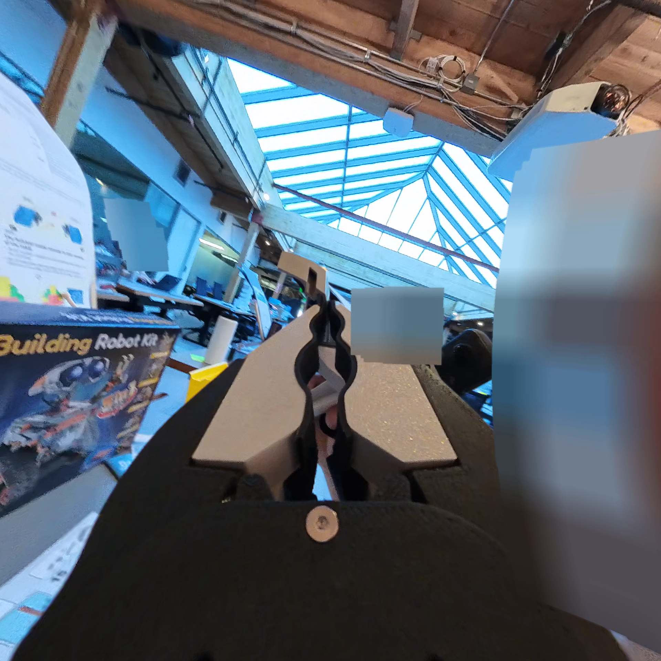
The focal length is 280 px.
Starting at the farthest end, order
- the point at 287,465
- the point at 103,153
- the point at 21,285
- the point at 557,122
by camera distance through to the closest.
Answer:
1. the point at 103,153
2. the point at 557,122
3. the point at 21,285
4. the point at 287,465

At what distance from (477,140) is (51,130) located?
2786mm

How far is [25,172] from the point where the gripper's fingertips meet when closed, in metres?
0.48

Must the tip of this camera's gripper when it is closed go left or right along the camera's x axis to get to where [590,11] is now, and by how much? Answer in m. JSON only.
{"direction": "right", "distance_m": 1.607}

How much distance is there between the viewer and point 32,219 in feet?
1.20

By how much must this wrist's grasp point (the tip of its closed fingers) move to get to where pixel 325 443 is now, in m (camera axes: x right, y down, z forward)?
(-0.003, 0.095, 0.045)

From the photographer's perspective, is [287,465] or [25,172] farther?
[25,172]

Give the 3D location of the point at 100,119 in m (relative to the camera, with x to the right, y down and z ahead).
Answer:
(-3.203, -2.934, 3.859)

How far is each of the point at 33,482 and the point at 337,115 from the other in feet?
19.29

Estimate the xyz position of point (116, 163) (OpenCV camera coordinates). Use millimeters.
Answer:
(-3385, -2645, 4388)

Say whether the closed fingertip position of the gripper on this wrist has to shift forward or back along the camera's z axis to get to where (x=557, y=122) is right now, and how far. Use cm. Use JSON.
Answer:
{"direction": "forward", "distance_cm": 147.1}

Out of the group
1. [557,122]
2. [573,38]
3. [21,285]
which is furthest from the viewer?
[573,38]

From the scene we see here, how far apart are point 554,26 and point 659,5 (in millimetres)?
783

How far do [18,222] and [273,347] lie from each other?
467mm

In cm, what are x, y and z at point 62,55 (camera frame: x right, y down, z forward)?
(-216.7, -222.3, 224.5)

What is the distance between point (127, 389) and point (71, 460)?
0.10 meters

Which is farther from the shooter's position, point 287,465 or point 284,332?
point 284,332

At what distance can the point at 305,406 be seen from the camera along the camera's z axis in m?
0.08

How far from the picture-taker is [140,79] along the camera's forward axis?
406.3 centimetres

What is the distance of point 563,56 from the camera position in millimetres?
2046

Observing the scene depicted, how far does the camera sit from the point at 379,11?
2.19 m

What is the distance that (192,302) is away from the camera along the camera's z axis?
3.18m

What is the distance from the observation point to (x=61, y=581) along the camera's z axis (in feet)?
0.85

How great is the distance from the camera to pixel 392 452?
0.07m

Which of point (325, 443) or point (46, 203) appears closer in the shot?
point (325, 443)

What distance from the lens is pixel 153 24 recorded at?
2.35 meters

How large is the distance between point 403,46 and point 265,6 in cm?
116.7
